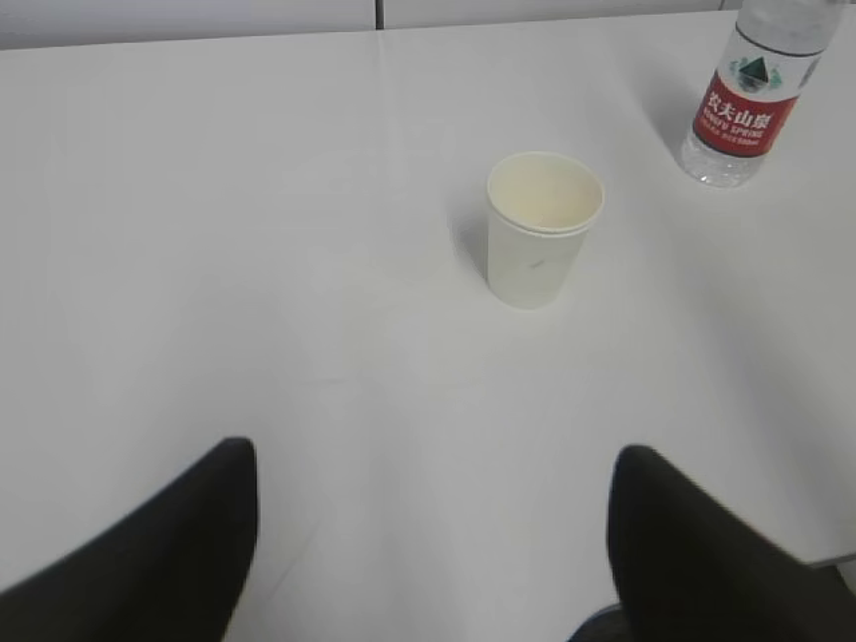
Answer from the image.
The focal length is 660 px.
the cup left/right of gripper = right
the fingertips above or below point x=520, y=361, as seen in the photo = below
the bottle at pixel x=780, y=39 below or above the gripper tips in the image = above
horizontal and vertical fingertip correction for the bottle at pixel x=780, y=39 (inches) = right by 8.8; up by 3.0
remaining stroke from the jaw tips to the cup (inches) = 12.6
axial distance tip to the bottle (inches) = 14.3
